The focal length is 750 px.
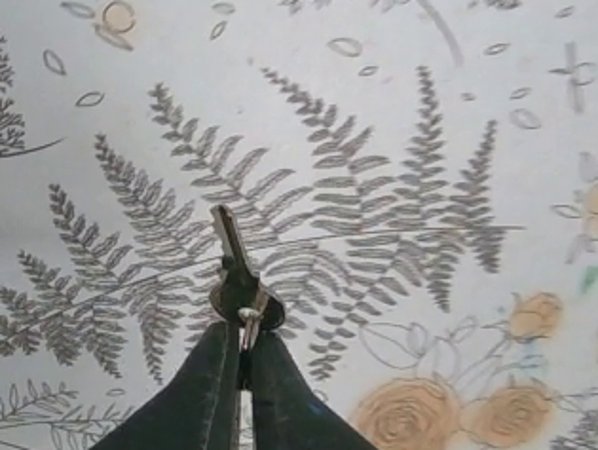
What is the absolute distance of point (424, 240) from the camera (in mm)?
226

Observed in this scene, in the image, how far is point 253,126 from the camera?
0.199 m

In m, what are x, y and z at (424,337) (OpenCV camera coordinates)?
(0.040, 0.036, 0.240)

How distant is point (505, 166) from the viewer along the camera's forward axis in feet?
0.735

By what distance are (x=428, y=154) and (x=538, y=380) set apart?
97mm

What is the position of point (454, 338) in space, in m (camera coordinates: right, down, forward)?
(0.050, 0.037, 0.243)

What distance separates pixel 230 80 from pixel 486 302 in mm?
110

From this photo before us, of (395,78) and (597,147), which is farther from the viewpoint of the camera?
(597,147)

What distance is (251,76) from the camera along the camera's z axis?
19.4 centimetres

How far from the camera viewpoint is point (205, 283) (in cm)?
21.3

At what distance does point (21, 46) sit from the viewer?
177 millimetres

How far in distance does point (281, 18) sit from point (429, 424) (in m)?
0.145

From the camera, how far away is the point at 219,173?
0.661 feet

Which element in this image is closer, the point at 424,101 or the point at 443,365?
the point at 424,101

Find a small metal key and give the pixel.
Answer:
(228, 268)

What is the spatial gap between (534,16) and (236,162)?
90mm

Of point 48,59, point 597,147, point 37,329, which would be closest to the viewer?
point 48,59

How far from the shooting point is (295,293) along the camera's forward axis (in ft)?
0.726
